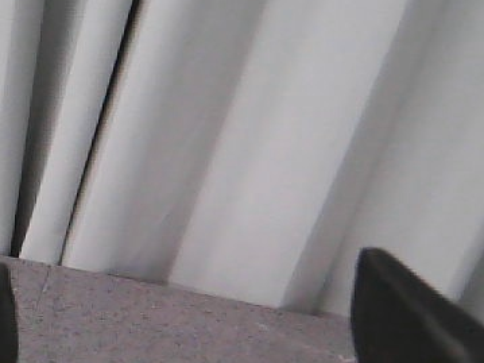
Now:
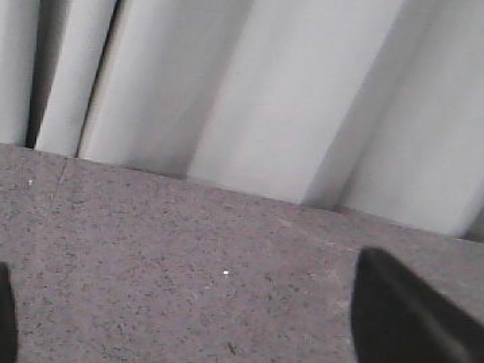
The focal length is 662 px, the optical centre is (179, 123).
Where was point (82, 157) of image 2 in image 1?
[65, 265]
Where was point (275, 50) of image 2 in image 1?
[247, 159]
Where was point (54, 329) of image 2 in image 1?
out of view
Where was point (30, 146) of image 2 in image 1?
[14, 255]
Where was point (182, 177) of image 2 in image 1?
[163, 283]
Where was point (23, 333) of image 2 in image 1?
out of view
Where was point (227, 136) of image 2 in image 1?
[204, 242]
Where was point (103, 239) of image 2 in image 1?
[85, 346]
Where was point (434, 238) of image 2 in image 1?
hidden
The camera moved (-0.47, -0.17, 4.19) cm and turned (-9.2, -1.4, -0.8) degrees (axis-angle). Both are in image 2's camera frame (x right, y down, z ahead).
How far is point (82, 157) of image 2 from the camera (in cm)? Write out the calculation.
Same point in image 1: (65, 265)
Lens distortion: small
Corrected for the turn = (65, 265) rotated by (9.2, 1.4, 0.8) degrees = (83, 155)
Parallax in y = 155 - 157 = -2 px, too small to triangulate
Depth by eye ~ 65.9 cm
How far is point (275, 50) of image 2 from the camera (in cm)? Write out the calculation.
Same point in image 1: (247, 159)
Lens distortion: small
Corrected for the turn = (247, 159) rotated by (9.2, 1.4, 0.8) degrees = (264, 53)
Parallax in x = 264 - 275 = -11 px
Pixels from centre = 264 - 179 = 85 px
Depth = (focal length * move right - pixels from centre * move ahead) / parallax = (662 * (-0.47) - 85 * 4.19) / (-11) = (-311.14 - 356.15) / (-11) = -667.29 / (-11) = 60.7 cm
